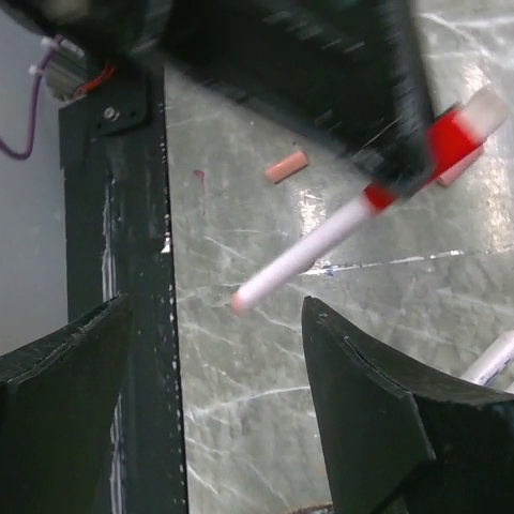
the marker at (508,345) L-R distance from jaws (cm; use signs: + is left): -16.1
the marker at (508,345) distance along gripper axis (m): 0.031
